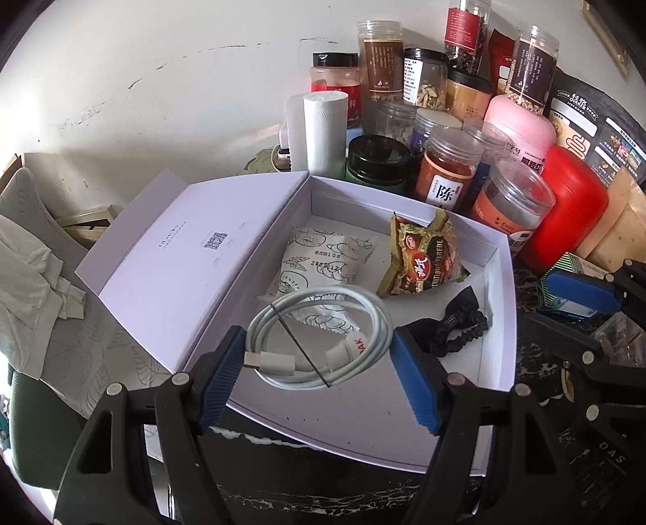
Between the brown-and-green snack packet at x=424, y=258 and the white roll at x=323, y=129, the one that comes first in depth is the brown-and-green snack packet.
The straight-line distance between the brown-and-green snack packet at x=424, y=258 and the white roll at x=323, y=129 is 17.2 cm.
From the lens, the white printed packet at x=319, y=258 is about 20.9 cm away.
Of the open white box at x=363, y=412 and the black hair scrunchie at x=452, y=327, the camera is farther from the black hair scrunchie.
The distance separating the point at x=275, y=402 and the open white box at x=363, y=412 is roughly 7.3 cm.
